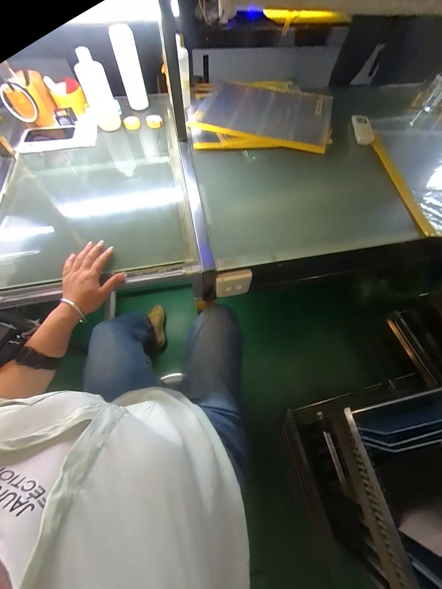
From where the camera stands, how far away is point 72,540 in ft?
0.464

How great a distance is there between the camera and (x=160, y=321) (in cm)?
114.1

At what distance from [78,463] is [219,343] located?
39.0cm

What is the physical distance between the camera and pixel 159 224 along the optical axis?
878 millimetres

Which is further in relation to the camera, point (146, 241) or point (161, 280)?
point (146, 241)

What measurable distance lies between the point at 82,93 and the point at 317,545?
1532mm

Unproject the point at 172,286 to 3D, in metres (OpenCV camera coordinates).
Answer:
(-0.296, -0.048, 1.298)

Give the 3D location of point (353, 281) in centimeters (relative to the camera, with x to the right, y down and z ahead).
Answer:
(80.7, -8.1, 130.6)

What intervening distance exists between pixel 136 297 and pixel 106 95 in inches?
35.17

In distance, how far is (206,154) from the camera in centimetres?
69.4

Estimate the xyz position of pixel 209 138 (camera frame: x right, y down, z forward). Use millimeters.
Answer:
(-39, -520, 715)

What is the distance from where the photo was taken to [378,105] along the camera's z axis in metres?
0.909

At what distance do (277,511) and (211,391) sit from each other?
0.632m

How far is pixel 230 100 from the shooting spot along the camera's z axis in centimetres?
82.7

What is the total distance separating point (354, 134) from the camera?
2.297 ft

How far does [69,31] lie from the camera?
57.5 cm

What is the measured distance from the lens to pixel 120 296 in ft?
4.146

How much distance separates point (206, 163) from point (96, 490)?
2.576 feet

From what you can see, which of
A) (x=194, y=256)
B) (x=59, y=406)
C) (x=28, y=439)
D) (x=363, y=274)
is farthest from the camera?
(x=363, y=274)

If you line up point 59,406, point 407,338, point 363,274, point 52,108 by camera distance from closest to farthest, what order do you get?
1. point 59,406
2. point 52,108
3. point 407,338
4. point 363,274

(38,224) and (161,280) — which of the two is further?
(38,224)

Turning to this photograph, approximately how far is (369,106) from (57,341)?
141.8cm

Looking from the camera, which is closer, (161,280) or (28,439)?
(28,439)
